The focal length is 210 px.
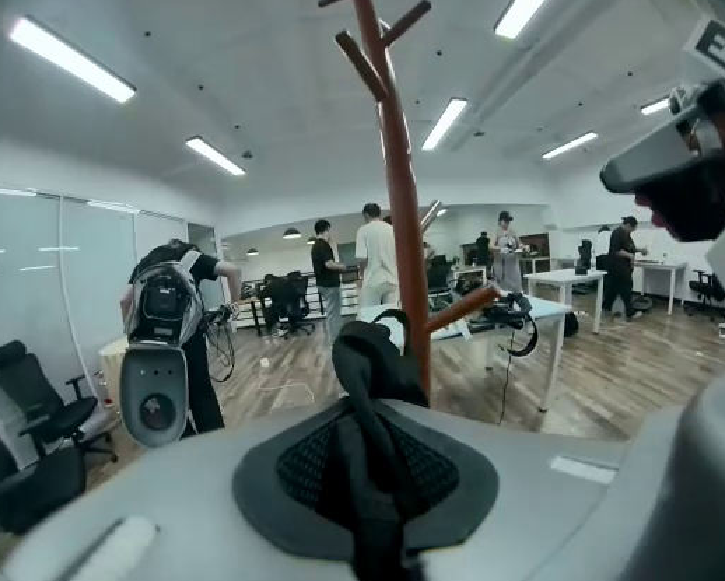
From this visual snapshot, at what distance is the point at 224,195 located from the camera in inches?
153.39

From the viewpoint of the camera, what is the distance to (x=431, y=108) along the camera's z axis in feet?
9.518

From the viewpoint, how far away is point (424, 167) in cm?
398.1

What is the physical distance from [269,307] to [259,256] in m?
1.517

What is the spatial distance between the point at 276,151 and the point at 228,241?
2.276 metres

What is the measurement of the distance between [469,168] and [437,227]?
59.67 inches

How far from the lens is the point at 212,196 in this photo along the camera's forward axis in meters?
3.813

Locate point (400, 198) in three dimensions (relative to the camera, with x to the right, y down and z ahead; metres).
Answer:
(0.043, -0.103, 0.224)

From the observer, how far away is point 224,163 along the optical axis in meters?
2.436

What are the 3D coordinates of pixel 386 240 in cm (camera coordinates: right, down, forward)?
(24.6, -50.9, 209.1)

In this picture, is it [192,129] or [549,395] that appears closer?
[549,395]

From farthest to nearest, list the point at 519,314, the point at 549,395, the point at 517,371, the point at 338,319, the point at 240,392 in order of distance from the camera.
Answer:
the point at 338,319, the point at 240,392, the point at 517,371, the point at 549,395, the point at 519,314

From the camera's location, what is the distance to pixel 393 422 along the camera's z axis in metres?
0.079

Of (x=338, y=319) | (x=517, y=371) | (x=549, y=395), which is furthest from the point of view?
(x=338, y=319)

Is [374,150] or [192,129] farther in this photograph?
[374,150]

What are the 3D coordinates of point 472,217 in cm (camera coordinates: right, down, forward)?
(252.2, -169.0, 443.0)

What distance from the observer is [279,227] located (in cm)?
430.9

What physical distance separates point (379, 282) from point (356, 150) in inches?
130.21

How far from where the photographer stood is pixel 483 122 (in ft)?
10.034

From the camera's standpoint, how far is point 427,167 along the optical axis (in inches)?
156.75

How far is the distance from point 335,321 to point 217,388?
1.741 m

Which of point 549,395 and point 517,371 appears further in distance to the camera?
point 517,371

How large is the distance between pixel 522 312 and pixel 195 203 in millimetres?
5067
